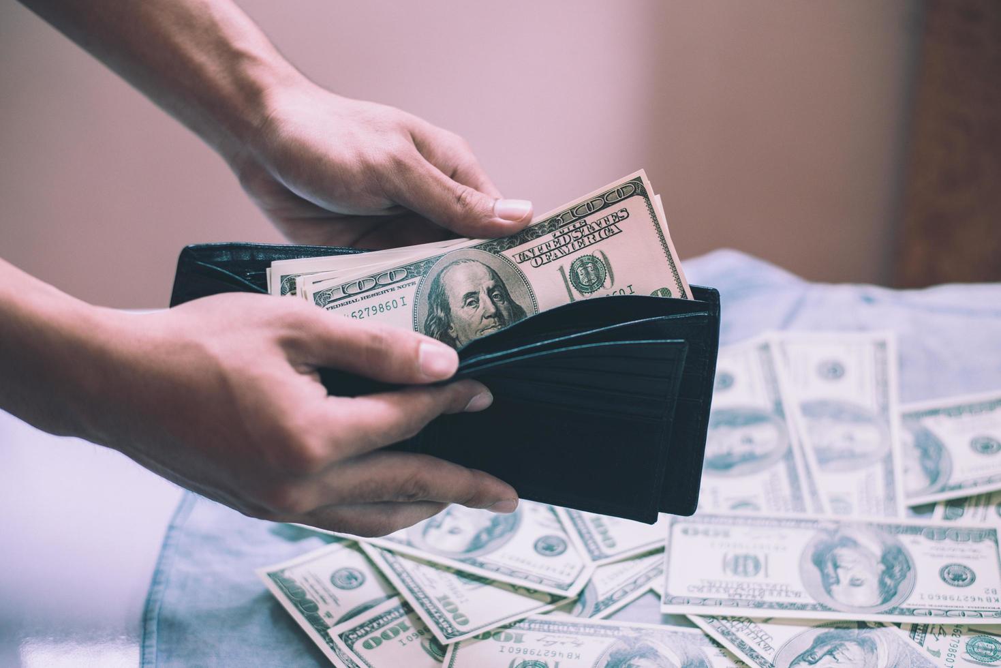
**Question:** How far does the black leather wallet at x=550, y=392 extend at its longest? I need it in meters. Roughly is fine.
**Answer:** 0.21 m

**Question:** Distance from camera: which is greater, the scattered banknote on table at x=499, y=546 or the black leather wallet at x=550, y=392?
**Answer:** the scattered banknote on table

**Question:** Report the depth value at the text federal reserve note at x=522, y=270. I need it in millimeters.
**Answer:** 436 mm

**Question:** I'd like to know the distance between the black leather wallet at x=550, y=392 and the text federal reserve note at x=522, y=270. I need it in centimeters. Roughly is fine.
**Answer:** 7 cm

